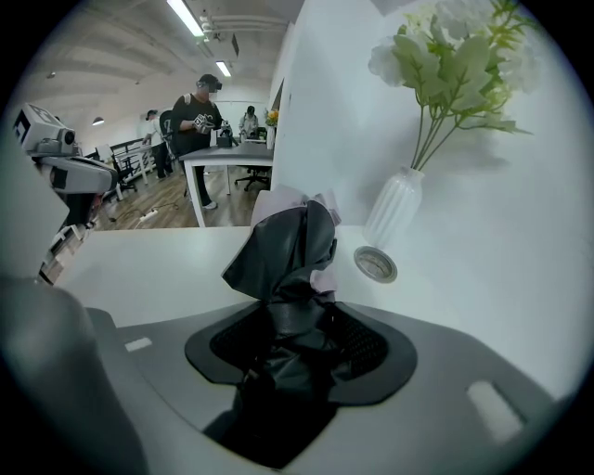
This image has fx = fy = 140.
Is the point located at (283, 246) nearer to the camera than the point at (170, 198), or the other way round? The point located at (283, 246)
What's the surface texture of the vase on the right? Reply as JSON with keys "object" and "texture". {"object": "vase", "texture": "vertical ribs"}
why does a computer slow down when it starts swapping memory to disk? Disk access is much slower than RAM, so programs end up waiting for data to be moved back and forth.
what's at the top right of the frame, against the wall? white flowers with green leaves
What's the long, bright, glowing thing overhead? a ceiling light
